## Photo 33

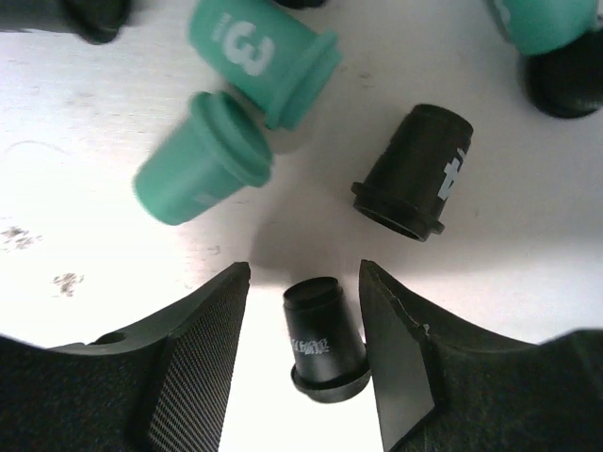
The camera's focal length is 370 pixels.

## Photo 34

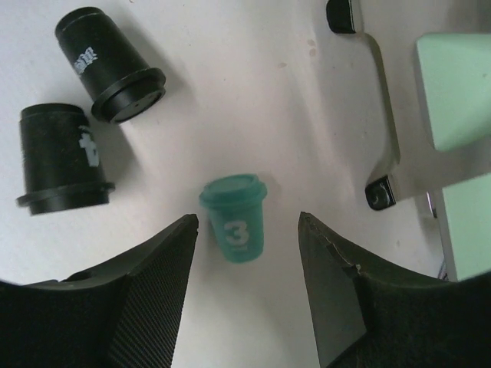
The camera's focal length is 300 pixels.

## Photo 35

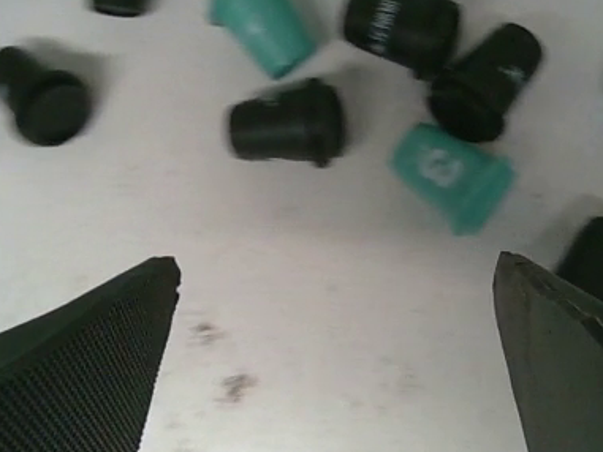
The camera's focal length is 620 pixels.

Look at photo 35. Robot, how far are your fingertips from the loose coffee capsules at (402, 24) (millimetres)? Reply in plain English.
Distance is 131 mm.
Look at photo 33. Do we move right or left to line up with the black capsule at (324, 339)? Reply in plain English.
The black capsule at (324, 339)? right.
